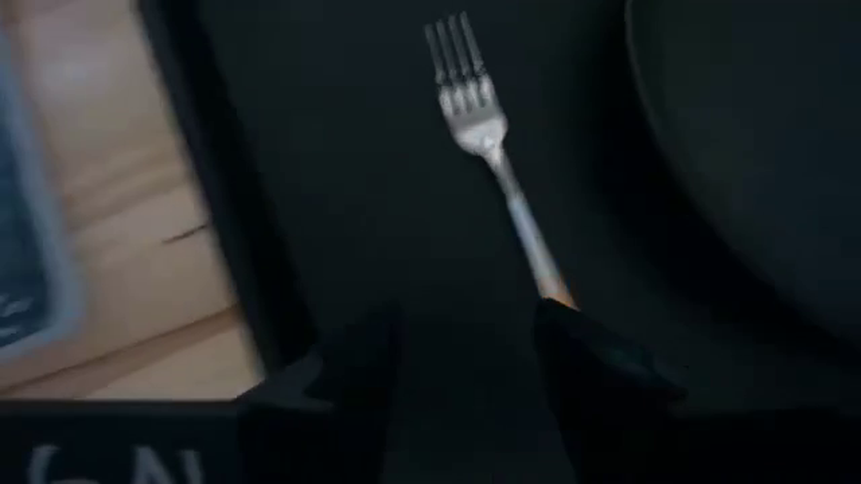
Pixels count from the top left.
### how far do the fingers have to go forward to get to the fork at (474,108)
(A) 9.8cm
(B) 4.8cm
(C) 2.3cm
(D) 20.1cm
A

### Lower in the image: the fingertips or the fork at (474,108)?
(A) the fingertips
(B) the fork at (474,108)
A

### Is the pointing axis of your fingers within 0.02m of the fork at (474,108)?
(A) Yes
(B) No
B

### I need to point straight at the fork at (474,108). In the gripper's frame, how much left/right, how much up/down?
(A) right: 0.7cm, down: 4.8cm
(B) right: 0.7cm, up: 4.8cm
B

